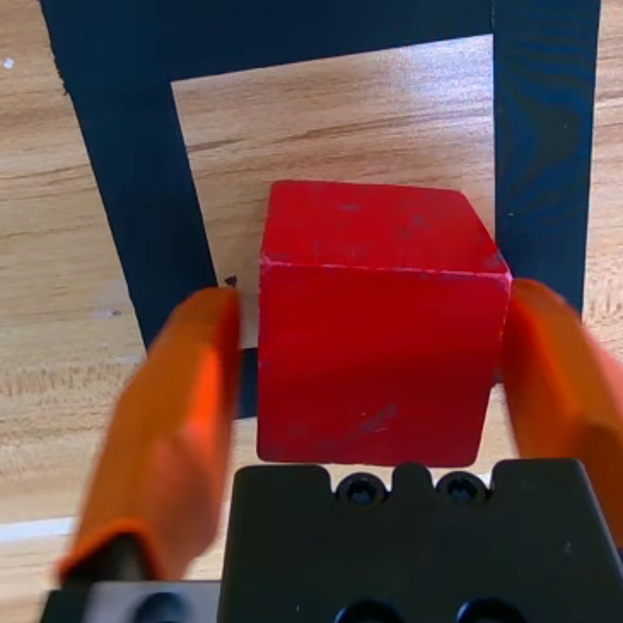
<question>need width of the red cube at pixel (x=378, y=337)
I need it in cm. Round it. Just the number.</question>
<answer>4</answer>
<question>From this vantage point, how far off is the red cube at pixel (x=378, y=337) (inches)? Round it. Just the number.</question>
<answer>4</answer>
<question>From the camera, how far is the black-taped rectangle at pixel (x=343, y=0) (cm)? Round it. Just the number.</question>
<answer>12</answer>
